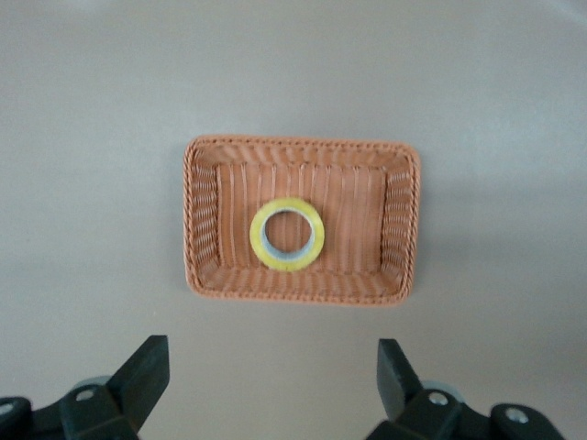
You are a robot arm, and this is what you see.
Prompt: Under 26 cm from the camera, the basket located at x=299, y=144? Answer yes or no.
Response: No

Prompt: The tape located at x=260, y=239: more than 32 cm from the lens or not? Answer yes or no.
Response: Yes

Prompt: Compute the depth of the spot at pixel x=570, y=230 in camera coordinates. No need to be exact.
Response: Roughly 58 cm

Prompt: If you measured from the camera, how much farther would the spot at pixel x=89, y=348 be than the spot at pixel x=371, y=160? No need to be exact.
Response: Roughly 8 cm

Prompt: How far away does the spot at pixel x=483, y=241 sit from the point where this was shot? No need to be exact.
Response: Roughly 59 cm

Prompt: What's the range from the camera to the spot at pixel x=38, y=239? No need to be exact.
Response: Roughly 60 cm

